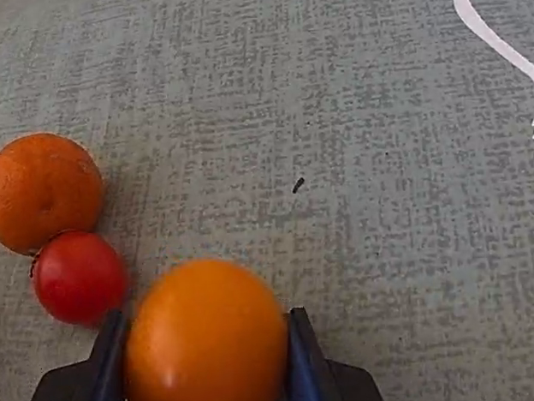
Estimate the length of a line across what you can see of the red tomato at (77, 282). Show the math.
Physical span ≈ 2.6 cm
Endpoints: (48, 313), (112, 248)
Span in the image = √((112 - 48)² + (313 - 248)²) = 91 px
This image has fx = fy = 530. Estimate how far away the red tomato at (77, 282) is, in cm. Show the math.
Distance from the camera = focal length × physical span / span in the image = 530 × 2.6 / 91 = 15.1 cm
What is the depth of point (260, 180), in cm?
16.1
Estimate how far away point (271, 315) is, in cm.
10.7
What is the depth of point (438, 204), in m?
0.14
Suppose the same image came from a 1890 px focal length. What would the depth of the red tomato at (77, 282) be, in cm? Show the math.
Distance from the camera = focal length × physical span / span in the image = 1890 × 2.6 / 91 = 54.0 cm
